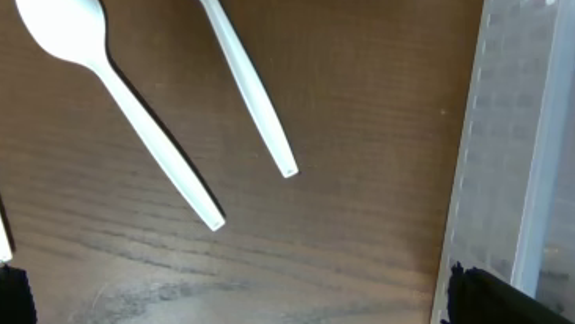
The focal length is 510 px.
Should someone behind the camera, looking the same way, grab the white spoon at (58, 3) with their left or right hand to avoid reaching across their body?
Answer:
Left
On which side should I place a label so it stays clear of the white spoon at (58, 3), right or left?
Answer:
Right
